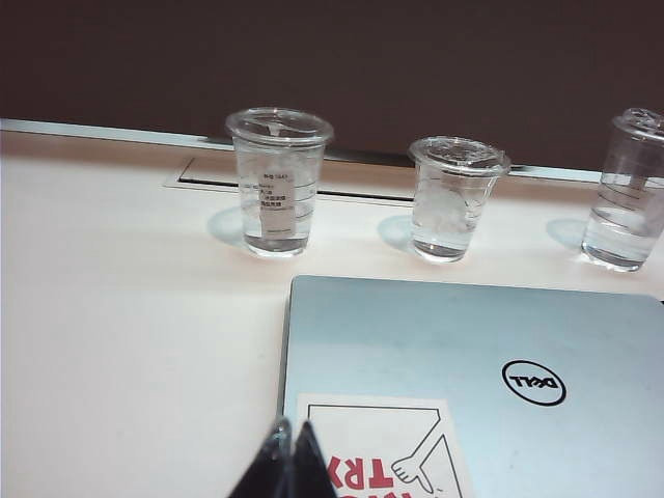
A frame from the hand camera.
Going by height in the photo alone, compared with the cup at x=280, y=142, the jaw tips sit lower.
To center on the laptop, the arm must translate right.
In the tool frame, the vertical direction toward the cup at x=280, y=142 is down.
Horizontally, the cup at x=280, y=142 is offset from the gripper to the left.
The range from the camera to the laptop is 317 millimetres.
